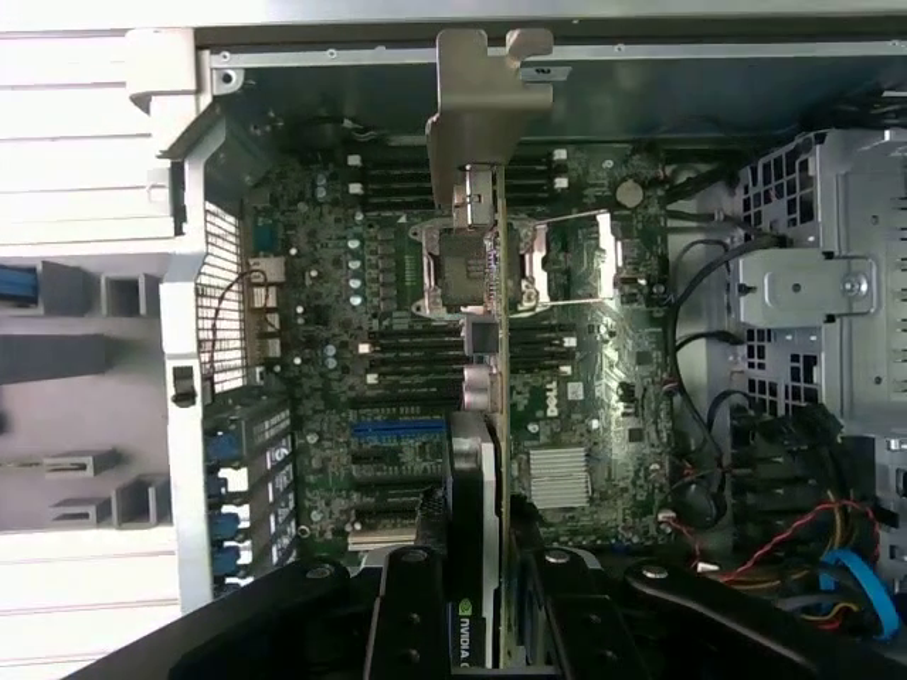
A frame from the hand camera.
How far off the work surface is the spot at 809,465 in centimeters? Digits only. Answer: 9
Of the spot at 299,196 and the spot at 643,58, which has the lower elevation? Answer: spot at 299,196
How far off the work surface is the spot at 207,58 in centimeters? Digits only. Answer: 17
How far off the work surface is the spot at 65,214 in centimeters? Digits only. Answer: 0
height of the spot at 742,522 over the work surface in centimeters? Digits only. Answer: 7
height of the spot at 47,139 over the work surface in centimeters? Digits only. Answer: 0
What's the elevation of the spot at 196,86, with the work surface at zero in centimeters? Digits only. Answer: 17
